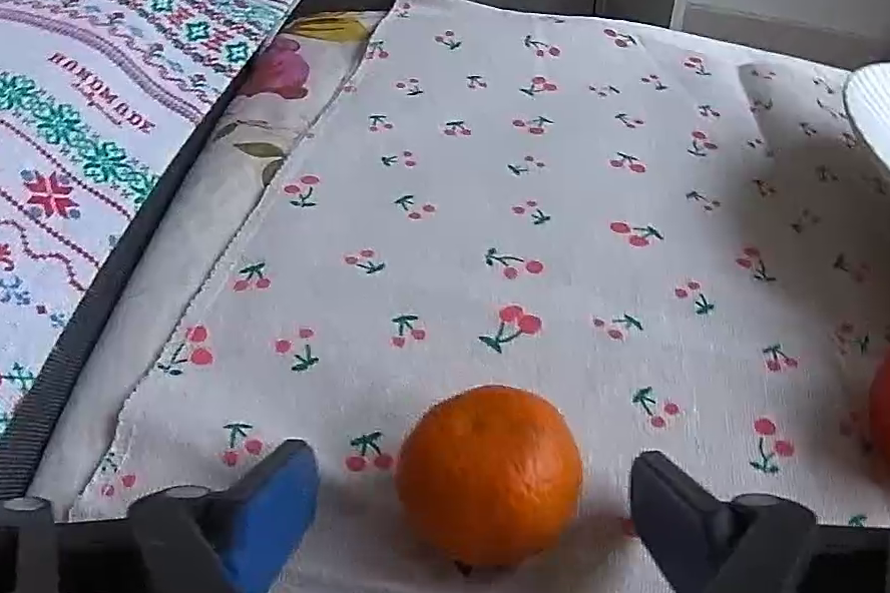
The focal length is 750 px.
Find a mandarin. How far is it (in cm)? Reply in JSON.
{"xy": [489, 473], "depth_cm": 13.8}
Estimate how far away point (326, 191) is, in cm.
25.0
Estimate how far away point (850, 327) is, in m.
0.22
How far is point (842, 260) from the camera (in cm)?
24.6
